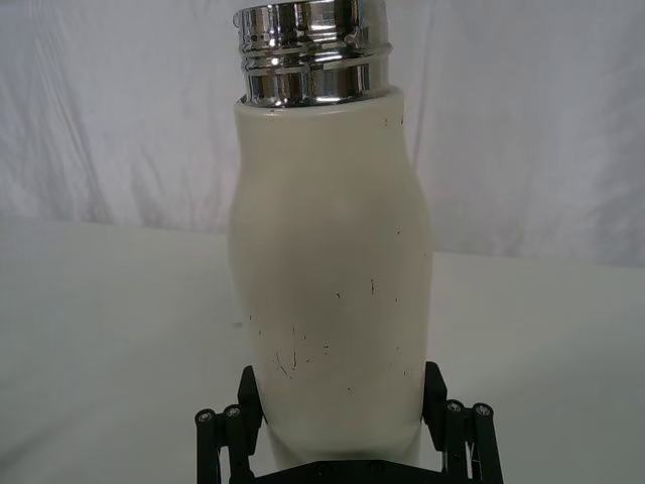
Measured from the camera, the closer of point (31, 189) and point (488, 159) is point (488, 159).
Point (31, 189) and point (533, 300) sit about 79.9 centimeters from each other.
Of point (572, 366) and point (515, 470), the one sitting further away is point (572, 366).
